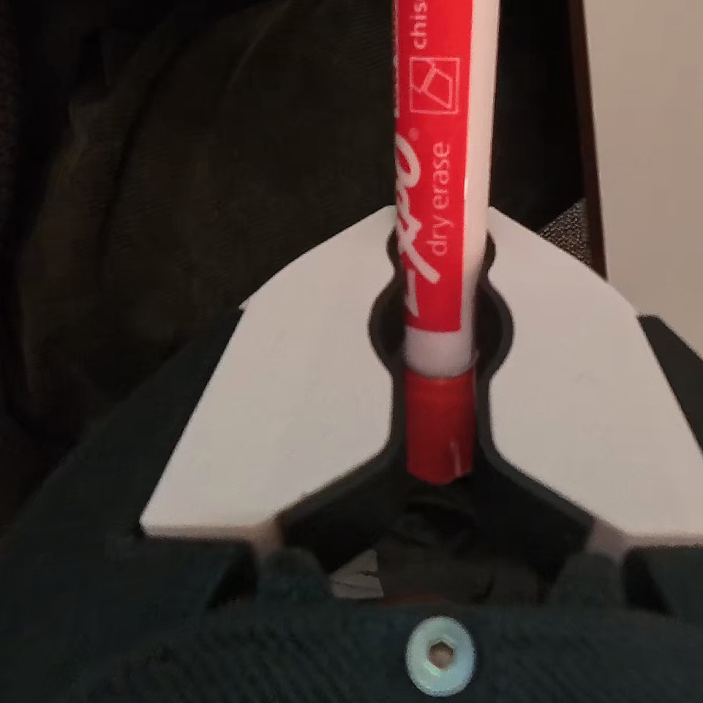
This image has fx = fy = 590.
Estimate the camera's range to pixel 294,547. Give it in centimetres.
=> around 7.2 cm
How far from pixel 47,309 is pixel 354,66, in centimetres?
=> around 16.2 cm
Pixel 163,433 closer than 20 cm to the lens? Yes or no?
=> yes
